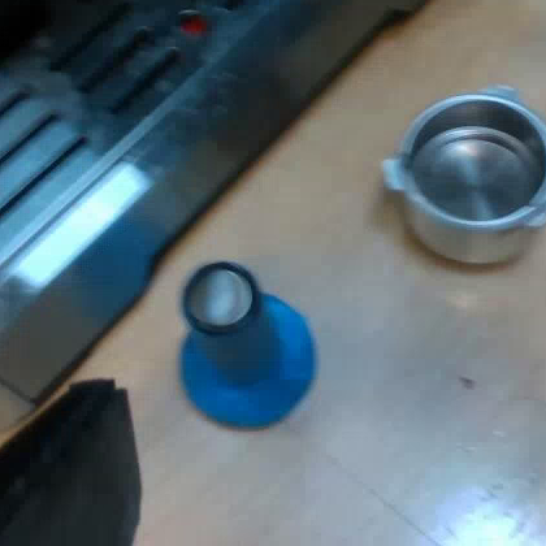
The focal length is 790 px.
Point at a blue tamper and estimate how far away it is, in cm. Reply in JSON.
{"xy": [247, 360], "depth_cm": 25.6}
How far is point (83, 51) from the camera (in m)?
0.295
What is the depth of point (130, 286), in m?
0.293
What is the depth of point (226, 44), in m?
0.295
